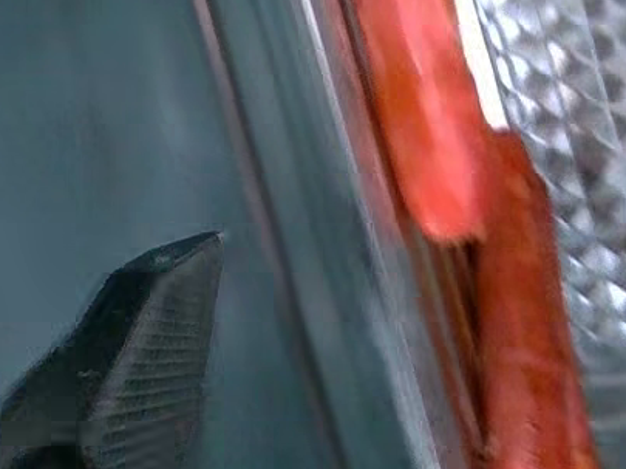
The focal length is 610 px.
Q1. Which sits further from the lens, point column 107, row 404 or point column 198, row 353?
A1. point column 198, row 353

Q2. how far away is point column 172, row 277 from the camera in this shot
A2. 0.080 metres

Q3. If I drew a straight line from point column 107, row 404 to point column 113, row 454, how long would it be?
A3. 0.005 metres

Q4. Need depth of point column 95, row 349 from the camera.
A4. 0.067 metres

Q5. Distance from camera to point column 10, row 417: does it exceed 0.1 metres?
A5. no

